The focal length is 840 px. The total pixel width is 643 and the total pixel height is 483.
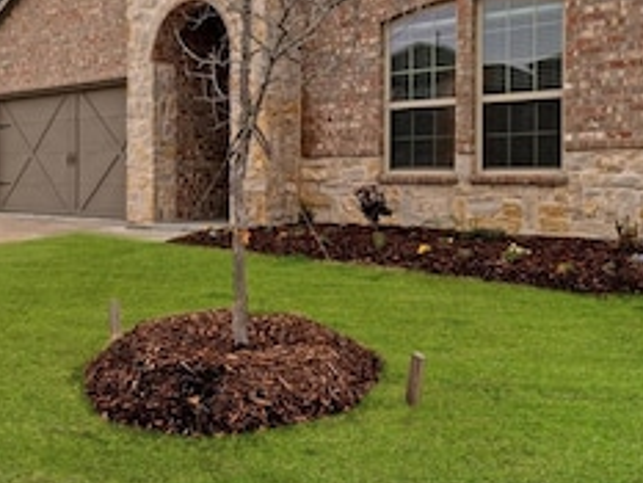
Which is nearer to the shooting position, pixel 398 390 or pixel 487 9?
pixel 398 390

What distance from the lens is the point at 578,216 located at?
12109 millimetres

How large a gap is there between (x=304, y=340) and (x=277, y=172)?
26.5 ft

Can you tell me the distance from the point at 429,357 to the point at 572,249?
17.0 ft

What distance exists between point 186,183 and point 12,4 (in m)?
7.16

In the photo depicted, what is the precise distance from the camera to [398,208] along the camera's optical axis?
1346cm

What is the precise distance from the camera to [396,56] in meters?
13.5

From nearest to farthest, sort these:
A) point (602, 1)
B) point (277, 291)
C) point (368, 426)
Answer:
point (368, 426) → point (277, 291) → point (602, 1)

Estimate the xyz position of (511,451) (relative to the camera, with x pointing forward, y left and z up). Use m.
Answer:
(4.90, -0.97, -1.11)

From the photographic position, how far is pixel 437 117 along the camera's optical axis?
43.2ft

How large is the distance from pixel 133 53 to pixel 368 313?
9.46 meters

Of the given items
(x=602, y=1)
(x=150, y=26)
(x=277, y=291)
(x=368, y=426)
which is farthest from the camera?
(x=150, y=26)

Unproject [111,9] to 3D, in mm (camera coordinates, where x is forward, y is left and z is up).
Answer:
(16986, 4428, 4918)

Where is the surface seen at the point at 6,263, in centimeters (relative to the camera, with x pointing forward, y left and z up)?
(1071, 423, -31)

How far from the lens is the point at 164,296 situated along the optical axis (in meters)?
8.88

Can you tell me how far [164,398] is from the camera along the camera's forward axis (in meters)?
5.10

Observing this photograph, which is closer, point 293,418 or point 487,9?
point 293,418

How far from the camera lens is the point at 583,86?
39.0 feet

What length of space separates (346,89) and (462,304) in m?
6.19

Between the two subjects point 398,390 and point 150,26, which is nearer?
point 398,390

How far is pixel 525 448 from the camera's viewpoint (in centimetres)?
495

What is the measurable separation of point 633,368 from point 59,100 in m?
14.9

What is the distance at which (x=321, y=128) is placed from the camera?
46.9 feet
